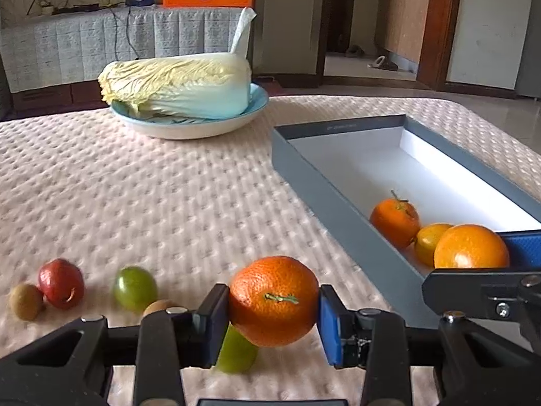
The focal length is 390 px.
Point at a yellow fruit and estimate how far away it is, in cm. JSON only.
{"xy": [425, 235], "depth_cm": 26.1}
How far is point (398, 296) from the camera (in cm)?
22.9
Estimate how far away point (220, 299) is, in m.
0.135
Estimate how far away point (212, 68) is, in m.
0.440
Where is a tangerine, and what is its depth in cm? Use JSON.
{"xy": [273, 295], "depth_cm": 13.8}
